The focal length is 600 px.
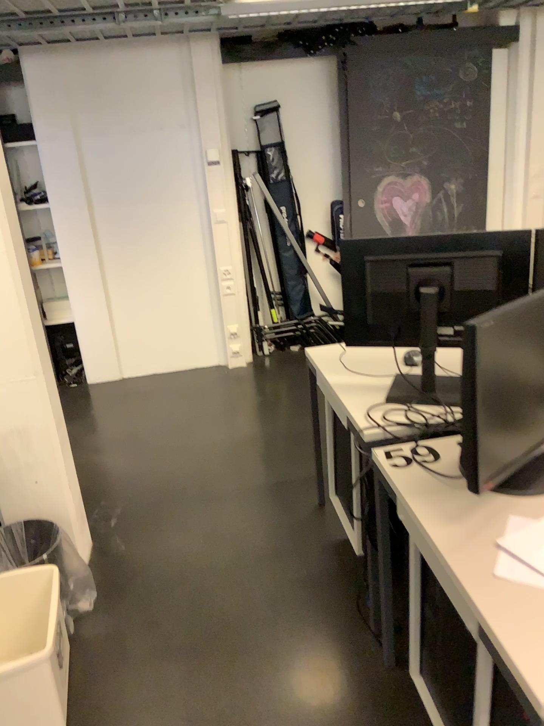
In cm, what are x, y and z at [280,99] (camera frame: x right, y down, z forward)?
(7, -182, 427)

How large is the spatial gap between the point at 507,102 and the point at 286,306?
2129 mm

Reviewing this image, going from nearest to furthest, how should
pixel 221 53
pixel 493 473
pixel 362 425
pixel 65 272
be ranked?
pixel 493 473 → pixel 362 425 → pixel 221 53 → pixel 65 272

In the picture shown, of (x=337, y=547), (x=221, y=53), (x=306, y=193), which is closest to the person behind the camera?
(x=337, y=547)

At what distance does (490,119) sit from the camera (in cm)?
426

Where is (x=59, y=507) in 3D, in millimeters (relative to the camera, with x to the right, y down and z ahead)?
(-788, 569, 2244)

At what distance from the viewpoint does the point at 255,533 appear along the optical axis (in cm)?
251

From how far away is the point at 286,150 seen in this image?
4.39m

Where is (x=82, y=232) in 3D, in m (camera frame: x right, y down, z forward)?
(-1.26, -0.82, 4.03)

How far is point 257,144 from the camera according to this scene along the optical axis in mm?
4320

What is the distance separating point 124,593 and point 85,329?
2422 millimetres

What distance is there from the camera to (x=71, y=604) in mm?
2041

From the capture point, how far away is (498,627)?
1.00 metres

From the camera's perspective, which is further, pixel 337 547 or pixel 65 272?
pixel 65 272

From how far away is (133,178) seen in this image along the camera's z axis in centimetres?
398

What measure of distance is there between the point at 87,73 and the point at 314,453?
109 inches

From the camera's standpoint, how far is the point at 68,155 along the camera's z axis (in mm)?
3869

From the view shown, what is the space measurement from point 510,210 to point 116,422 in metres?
3.20

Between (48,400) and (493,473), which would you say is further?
(48,400)

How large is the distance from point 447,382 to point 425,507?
2.68 ft

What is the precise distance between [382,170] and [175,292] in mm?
1698

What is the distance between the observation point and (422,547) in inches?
50.5
